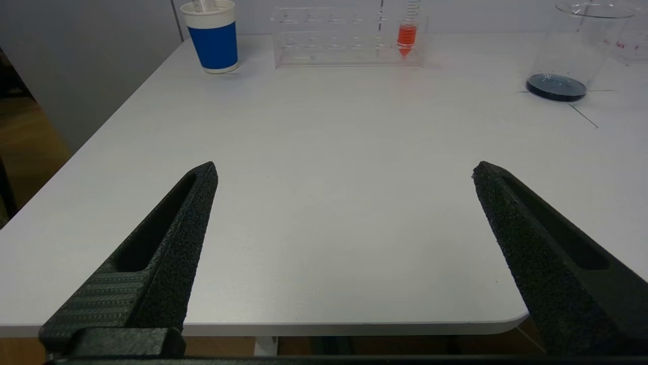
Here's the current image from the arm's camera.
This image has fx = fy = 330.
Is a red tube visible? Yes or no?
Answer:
Yes
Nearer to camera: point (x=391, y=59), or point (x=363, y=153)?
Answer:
Point (x=363, y=153)
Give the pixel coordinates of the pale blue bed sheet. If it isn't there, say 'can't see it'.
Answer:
can't see it
